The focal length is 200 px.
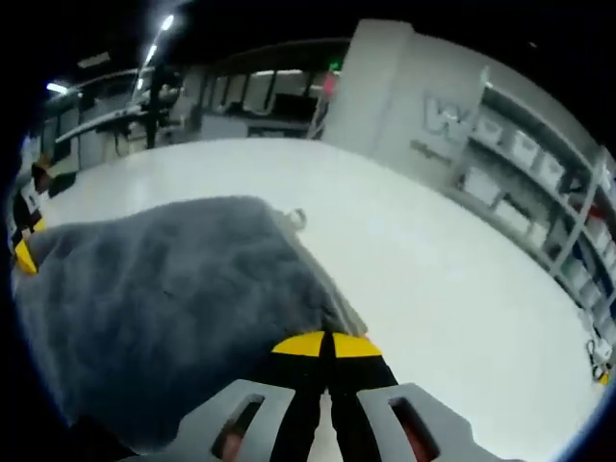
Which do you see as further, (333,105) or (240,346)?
(333,105)

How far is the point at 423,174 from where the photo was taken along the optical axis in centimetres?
210.0

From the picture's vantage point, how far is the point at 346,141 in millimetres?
2284

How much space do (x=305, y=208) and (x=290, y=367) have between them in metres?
0.24

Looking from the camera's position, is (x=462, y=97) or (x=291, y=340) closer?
(x=291, y=340)

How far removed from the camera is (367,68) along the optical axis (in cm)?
174.5

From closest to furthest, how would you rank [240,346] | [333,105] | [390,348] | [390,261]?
[240,346] < [390,348] < [390,261] < [333,105]

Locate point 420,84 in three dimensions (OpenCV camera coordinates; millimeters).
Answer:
(1154, -1803, 1654)

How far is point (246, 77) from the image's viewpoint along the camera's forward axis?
3295 millimetres

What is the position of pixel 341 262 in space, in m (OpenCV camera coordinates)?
(0.021, 0.023, 0.206)

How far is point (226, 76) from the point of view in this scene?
3448 millimetres

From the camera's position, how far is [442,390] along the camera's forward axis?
0.337 ft

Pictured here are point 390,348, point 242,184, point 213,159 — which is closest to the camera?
point 390,348

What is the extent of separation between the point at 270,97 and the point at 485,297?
442.6cm

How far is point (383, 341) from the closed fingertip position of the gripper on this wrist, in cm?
4.4

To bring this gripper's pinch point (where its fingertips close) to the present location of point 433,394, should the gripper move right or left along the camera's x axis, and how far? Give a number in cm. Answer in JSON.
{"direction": "right", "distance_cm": 7.1}

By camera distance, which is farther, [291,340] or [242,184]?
[242,184]

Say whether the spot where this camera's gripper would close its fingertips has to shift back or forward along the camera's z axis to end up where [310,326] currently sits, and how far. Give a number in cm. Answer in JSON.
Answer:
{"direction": "back", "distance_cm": 2.1}

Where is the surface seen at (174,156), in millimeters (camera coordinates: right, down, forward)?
(-349, -198, 368)

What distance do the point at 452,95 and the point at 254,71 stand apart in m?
3.94

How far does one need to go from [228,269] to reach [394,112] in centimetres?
257.7

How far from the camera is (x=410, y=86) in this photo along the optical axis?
172.4 cm

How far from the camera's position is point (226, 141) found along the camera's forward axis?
0.58 m

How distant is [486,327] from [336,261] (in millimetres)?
202

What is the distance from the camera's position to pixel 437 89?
62.09 inches

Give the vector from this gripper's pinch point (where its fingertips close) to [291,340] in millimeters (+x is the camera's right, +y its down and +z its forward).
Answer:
(-26, -5, -36)

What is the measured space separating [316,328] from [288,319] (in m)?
0.02
